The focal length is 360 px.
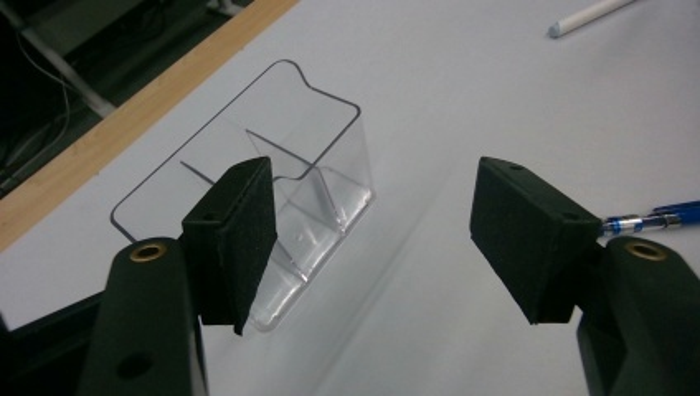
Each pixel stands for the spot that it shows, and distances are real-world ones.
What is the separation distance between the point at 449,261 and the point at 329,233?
8.0 centimetres

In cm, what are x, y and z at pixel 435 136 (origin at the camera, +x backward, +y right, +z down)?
(-29.0, 7.0, -4.9)

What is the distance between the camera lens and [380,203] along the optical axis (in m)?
0.264

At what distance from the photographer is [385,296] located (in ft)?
0.745

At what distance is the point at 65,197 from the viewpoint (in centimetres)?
35.0

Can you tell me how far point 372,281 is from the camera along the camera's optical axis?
9.21 inches

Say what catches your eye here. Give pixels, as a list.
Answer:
- clear divided box (284, 177)

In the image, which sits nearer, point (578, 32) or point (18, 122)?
point (578, 32)

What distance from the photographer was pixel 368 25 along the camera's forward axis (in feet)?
1.274

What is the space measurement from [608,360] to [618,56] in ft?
1.097

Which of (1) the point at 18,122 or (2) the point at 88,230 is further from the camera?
(1) the point at 18,122

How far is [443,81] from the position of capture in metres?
0.321

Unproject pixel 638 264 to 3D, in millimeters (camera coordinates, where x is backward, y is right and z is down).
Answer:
(-67, 55, 13)

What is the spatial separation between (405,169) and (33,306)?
0.301 meters

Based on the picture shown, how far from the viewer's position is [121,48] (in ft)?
5.760

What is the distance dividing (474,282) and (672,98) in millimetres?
216

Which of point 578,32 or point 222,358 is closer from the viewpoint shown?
point 222,358

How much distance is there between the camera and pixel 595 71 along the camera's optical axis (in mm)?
296
